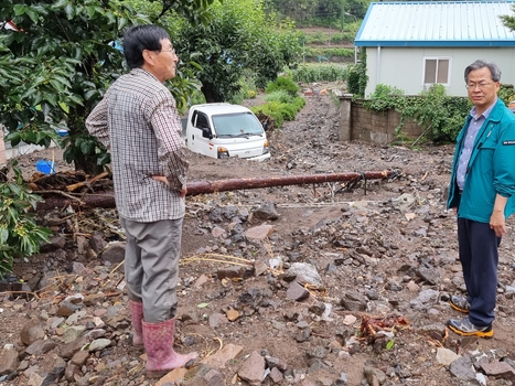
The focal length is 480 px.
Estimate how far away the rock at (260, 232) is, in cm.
536.3
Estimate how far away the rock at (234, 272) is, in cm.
401.6
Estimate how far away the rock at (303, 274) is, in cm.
411.3
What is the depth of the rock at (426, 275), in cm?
439.8
